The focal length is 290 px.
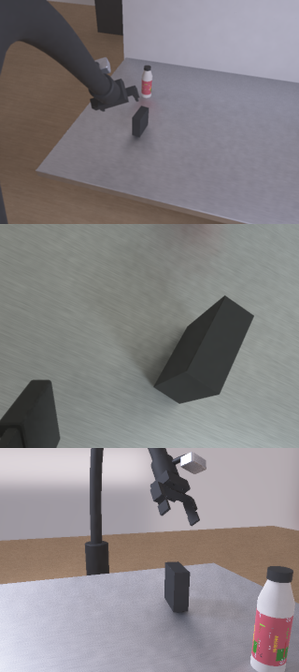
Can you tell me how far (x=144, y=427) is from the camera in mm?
270

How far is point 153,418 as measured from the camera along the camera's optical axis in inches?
10.80

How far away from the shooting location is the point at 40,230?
299 millimetres

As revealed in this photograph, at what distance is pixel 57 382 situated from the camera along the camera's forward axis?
0.261 meters

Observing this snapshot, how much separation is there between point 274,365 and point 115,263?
0.693 ft

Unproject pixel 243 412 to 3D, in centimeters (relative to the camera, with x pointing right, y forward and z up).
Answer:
(9.7, 30.1, -7.9)

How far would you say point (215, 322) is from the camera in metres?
0.227

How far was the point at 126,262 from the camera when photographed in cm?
31.6

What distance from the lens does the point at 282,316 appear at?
35.3 centimetres

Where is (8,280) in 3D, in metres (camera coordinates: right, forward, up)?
(-0.130, 0.276, 0.052)

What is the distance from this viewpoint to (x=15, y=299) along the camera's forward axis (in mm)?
273

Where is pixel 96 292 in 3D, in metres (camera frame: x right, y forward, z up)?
(-0.053, 0.296, 0.043)

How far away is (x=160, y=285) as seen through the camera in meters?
0.319
